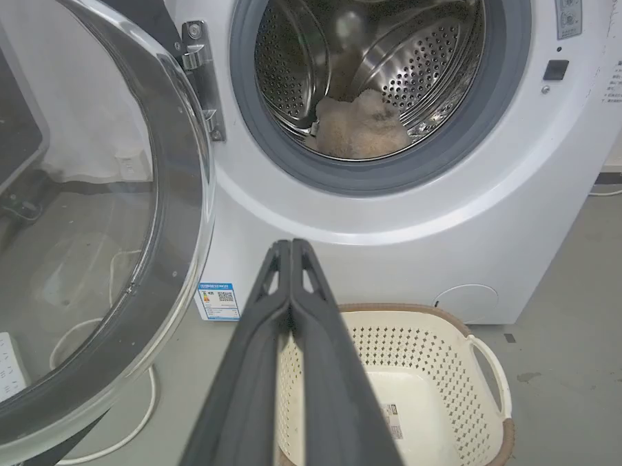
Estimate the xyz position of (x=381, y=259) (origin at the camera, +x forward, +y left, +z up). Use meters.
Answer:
(0.556, -0.115, -0.043)

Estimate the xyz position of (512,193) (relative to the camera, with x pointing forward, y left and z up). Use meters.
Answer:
(0.469, -0.276, 0.054)

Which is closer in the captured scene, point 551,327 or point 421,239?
point 421,239

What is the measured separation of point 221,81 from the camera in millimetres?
405

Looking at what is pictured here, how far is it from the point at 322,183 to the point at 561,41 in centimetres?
32.2

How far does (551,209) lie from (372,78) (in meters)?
0.45

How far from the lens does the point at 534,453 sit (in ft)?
1.68

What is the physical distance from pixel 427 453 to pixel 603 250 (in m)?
0.71

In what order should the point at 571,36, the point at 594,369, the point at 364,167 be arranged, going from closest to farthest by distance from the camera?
the point at 571,36 < the point at 364,167 < the point at 594,369

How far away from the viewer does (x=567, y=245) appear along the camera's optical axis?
0.86 metres

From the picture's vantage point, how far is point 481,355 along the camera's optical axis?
25.22 inches

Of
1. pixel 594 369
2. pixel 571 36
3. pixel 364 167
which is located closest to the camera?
pixel 571 36

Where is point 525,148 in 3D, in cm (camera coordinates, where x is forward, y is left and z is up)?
(44.8, -28.3, 11.2)

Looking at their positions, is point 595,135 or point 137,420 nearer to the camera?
point 595,135

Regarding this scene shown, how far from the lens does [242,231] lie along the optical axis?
0.53 m

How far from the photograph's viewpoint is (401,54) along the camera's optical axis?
70.8cm

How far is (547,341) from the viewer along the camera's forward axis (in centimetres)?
66.4

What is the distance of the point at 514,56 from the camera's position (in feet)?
1.24

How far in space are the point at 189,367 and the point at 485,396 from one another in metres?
0.50

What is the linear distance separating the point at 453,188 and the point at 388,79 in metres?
0.37

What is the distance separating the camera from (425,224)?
524mm

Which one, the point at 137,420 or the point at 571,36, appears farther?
the point at 137,420

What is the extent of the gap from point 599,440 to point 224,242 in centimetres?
66.7
